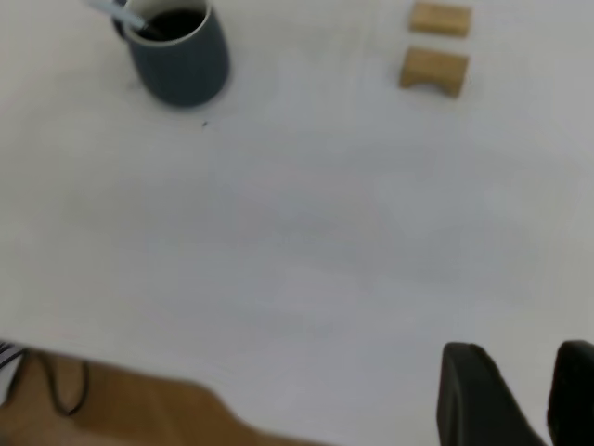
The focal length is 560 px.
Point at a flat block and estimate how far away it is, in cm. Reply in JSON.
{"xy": [441, 19], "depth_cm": 59.8}
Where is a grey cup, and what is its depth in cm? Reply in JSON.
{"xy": [178, 54], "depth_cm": 50.6}
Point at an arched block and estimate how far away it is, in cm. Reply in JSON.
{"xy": [432, 72], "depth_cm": 54.9}
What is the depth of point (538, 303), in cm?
47.8
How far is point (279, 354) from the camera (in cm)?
47.0
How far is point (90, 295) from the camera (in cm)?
49.9
